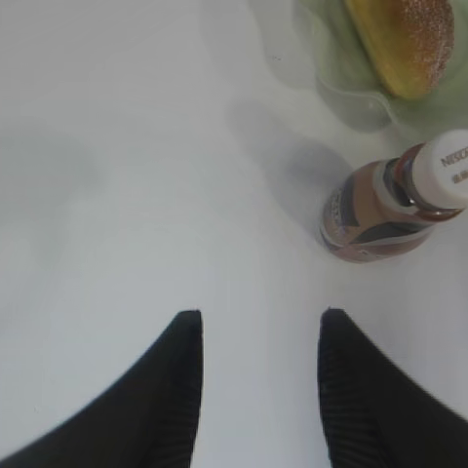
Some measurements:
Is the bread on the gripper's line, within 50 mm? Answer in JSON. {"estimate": false}
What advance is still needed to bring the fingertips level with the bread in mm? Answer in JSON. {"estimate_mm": 247}
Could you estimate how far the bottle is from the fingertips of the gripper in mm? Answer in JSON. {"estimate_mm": 145}
